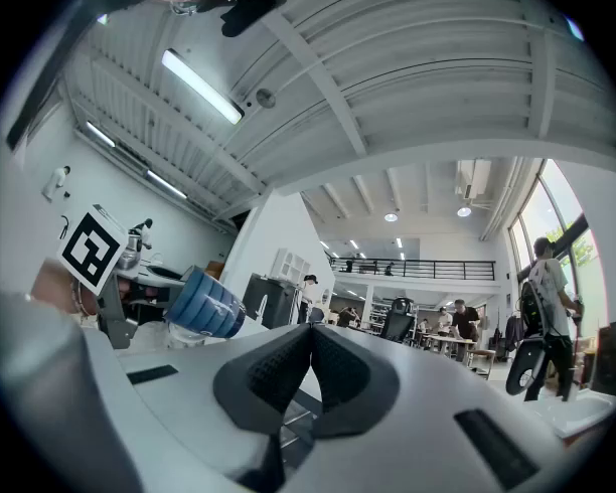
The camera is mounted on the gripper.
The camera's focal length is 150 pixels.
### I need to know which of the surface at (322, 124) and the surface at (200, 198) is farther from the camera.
Probably the surface at (200, 198).

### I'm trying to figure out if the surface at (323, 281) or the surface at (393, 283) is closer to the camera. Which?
Pretty sure it's the surface at (323, 281).

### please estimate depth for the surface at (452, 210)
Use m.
Approximately 5.09 metres.

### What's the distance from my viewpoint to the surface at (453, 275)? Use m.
Its depth is about 4.52 metres.

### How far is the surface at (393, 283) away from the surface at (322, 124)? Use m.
Approximately 6.22 metres.

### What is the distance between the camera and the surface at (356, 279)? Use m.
Roughly 6.72 metres.

